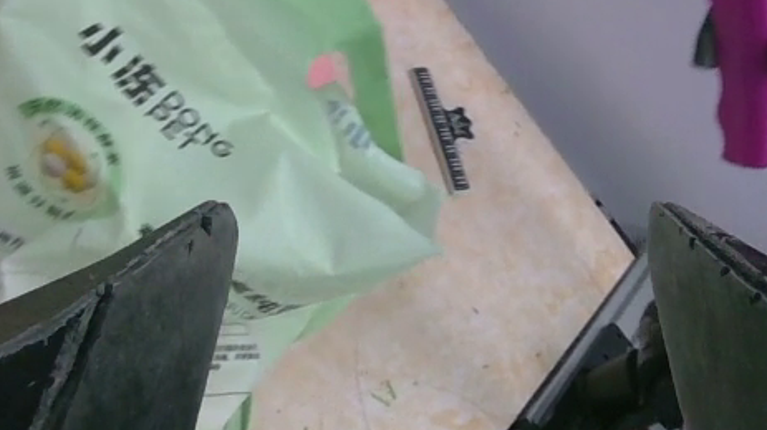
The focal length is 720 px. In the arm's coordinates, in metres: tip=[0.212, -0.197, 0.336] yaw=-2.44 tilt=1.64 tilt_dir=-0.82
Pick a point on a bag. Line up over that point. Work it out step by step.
Bag: pixel (176, 40)
Going straight down, the gripper lands: below the image
Offset right in the image: about -0.052 m
Offset up in the image: about 0.118 m
Image right, in the arm's axes = (cos(yaw), sin(yaw)) = (cos(-2.44), sin(-2.44)) = (-0.764, -0.645)
Image up, in the arm's axes = (-sin(yaw), cos(yaw)) = (0.645, -0.764)
Move = offset right * image right + offset up * image up = -0.052 * (-0.764, -0.645) + 0.118 * (0.645, -0.764) = (0.116, -0.057) m
Goal = tip + move = (0.212, -0.197) + (0.116, -0.057) = (0.328, -0.254) m
Length of the move = sqrt(0.116^2 + (-0.057)^2) = 0.129 m
Lined up before the move (within 0.02 m)? 0.129 >= 0.02, so no
